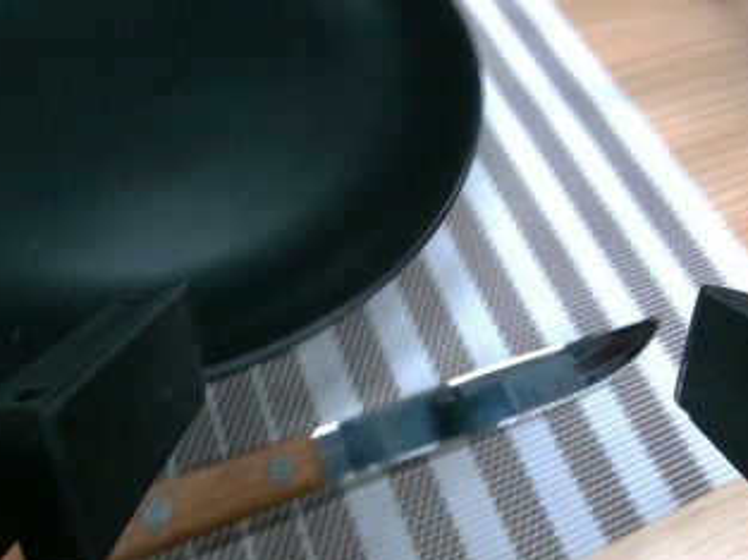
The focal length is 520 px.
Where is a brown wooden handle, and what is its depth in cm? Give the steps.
Position in the image: (197, 503)
Edges: (197, 470), (220, 528)
Span in pixels = sqrt((220 - 197)^2 + (528 - 470)^2) = 62 px
True span: about 1.4 cm
Distance = focal length * true span / span in pixels = 520 * 1.4 / 62 = 11.7 cm
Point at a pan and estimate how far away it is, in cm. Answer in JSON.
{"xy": [144, 144], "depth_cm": 16.2}
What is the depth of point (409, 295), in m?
0.155
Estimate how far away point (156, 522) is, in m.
0.111
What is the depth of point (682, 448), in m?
0.141
